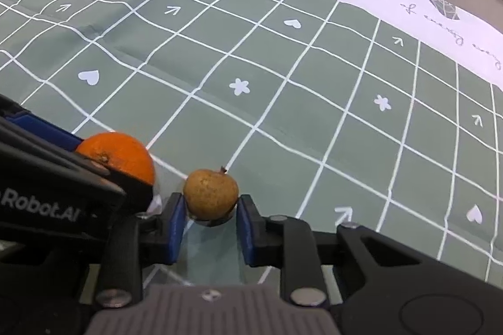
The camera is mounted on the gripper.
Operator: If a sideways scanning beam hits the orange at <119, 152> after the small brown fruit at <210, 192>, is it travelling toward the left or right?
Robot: left
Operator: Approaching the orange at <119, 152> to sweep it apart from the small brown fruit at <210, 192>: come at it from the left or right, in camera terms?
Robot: right
